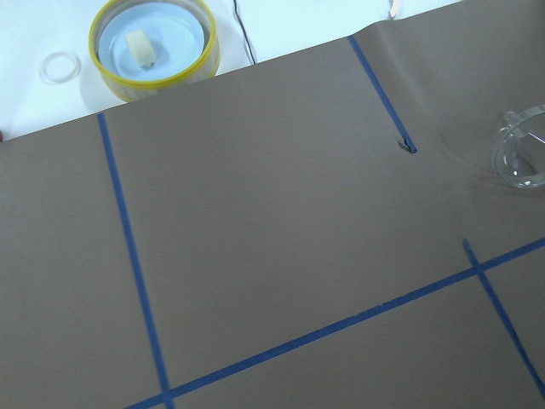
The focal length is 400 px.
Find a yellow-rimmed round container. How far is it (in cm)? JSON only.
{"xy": [129, 89], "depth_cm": 56.8}
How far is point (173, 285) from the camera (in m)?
0.48
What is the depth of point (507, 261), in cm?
49.6
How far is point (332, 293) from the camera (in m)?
0.48
